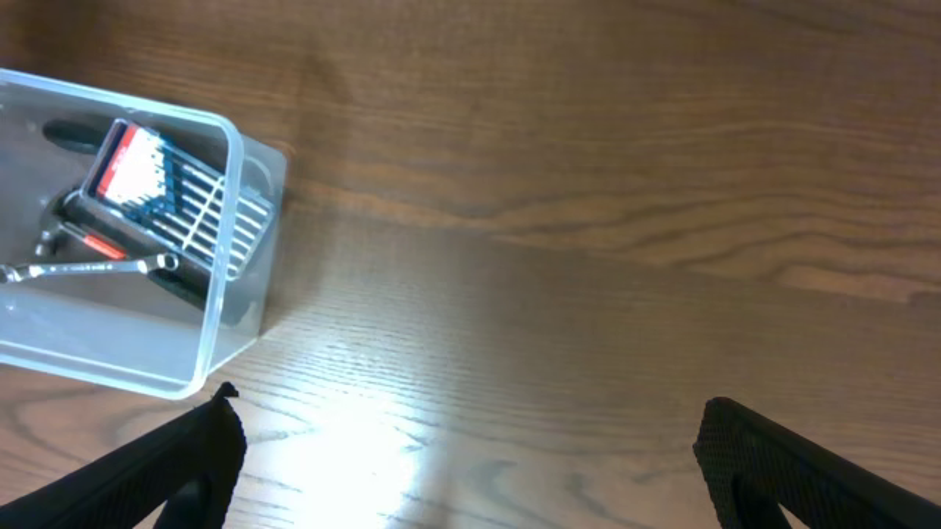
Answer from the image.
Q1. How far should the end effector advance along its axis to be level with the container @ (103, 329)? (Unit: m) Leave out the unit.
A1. 0.275

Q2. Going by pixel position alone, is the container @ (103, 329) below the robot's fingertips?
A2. nope

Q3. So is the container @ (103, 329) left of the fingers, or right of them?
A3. left

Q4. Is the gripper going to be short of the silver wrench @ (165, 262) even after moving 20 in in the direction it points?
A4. nope

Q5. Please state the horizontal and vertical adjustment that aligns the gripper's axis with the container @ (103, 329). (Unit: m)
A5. left by 0.316, down by 0.152

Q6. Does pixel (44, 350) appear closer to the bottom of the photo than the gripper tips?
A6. nope

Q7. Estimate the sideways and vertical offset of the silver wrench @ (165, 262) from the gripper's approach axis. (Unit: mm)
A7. left by 246, down by 88

